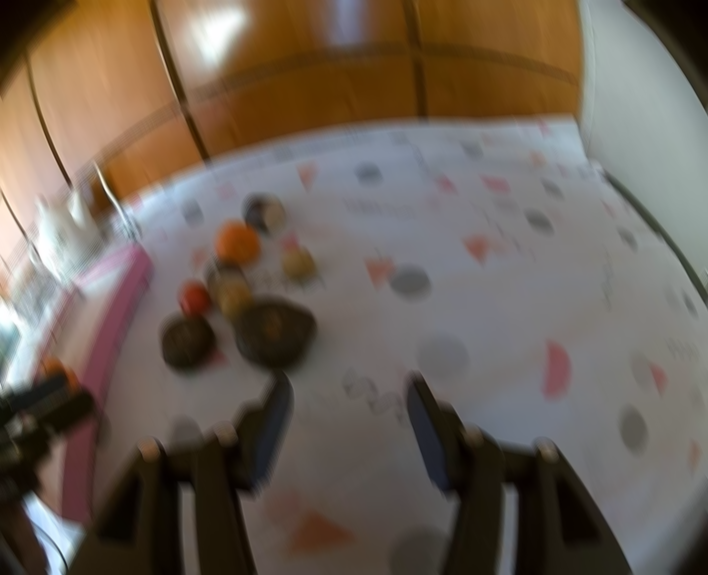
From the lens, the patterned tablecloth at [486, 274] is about 7.2 inches away.
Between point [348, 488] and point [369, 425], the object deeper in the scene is point [369, 425].
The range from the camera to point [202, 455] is 2.4 inches.
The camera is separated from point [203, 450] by 2.5 inches.
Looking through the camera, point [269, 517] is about 4.1 inches away.
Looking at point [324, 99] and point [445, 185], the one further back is point [324, 99].
